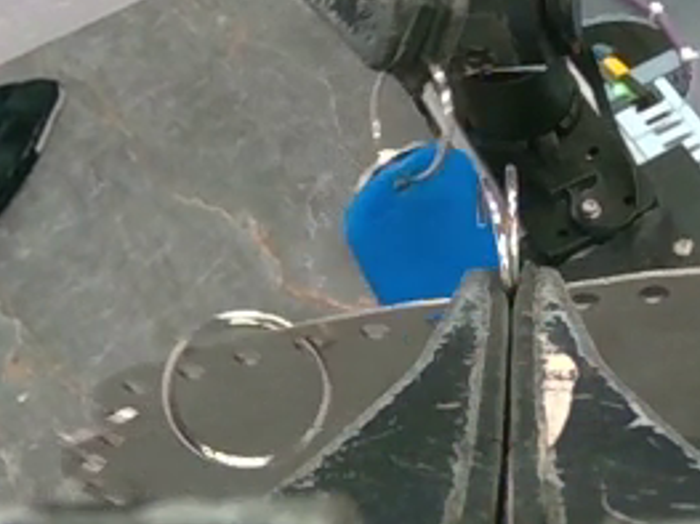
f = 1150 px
[INFO] larger camera distance the surface at [669, 453] or the surface at [427, 70]: the surface at [427, 70]
[INFO] the surface at [11, 355] distance from viewpoint: 679 millimetres
[INFO] farthest of the surface at [17, 65] and the surface at [669, 339]: the surface at [17, 65]
[INFO] nearest pick (the surface at [25, 496], the surface at [280, 461]): the surface at [280, 461]
[INFO] straight-line distance the surface at [669, 339] to the surface at [25, 496]: 527 millimetres
